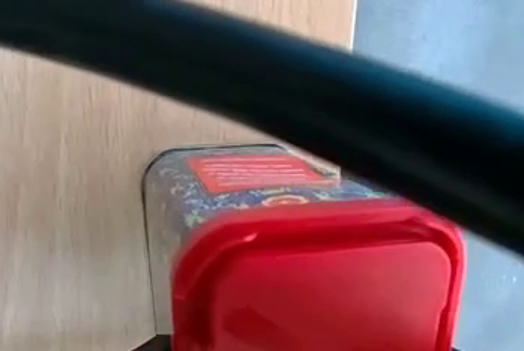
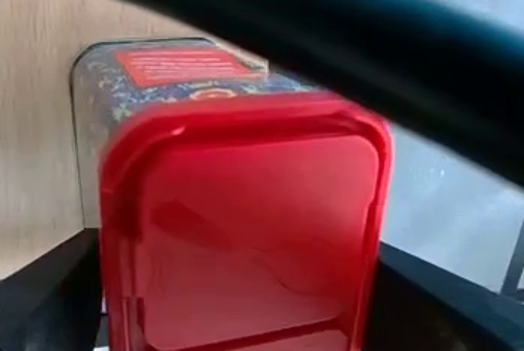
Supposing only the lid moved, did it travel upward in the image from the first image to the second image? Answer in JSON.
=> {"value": "yes"}
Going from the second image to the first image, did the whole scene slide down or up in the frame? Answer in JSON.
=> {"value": "down"}
